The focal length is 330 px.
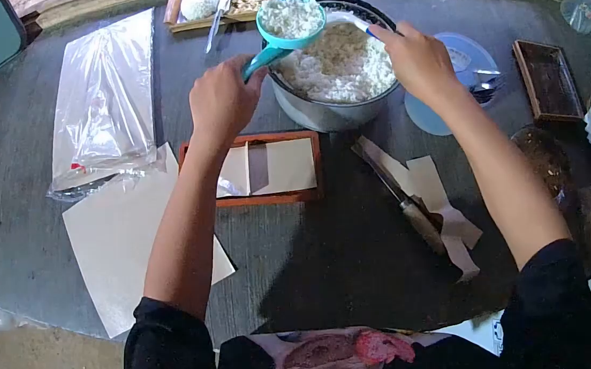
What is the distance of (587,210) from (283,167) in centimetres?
63.8

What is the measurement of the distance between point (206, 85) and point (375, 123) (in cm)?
32.8

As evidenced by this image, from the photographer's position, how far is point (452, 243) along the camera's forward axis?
496 mm

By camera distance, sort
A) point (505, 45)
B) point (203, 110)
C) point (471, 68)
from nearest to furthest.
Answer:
point (203, 110)
point (471, 68)
point (505, 45)

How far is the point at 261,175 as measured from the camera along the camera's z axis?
554 millimetres

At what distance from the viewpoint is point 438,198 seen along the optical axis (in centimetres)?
53.6

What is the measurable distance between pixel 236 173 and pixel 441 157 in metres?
0.37

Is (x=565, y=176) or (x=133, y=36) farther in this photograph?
(x=133, y=36)

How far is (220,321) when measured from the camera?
0.50m

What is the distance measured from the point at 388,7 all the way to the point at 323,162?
41.0cm

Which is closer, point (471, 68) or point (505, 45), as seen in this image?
point (471, 68)

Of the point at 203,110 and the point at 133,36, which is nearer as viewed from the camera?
the point at 203,110

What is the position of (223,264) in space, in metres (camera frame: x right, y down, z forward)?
(-0.118, 0.132, 0.523)

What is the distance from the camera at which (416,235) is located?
506mm

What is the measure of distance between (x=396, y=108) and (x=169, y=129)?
43.5 centimetres

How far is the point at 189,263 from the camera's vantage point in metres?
0.34

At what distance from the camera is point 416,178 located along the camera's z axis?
1.795 feet

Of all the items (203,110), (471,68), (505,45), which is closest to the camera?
(203,110)

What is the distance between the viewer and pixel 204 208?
36.0 centimetres

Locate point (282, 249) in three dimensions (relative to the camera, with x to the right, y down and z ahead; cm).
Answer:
(-2.1, 10.6, 53.0)

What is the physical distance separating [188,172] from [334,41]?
1.159ft

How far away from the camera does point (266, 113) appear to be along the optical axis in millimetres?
587

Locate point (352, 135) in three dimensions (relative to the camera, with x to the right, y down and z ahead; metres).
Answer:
(0.101, -0.088, 0.577)
